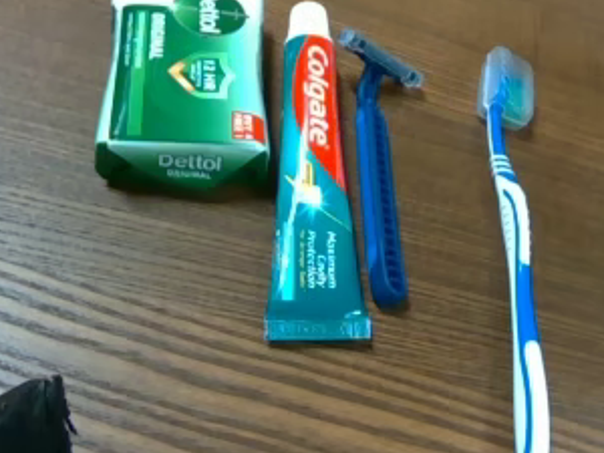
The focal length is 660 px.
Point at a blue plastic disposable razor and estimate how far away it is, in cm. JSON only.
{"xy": [387, 270], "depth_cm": 22.9}
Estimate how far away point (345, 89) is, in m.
0.280
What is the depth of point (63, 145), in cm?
22.8
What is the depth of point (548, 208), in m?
0.276
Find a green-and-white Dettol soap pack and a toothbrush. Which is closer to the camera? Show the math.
Green-and-white Dettol soap pack: at (180, 139), depth ≈ 21.2 cm
Toothbrush: at (508, 71), depth ≈ 29.8 cm
Compare the depths: 21.2 < 29.8
Closer to the camera: green-and-white Dettol soap pack
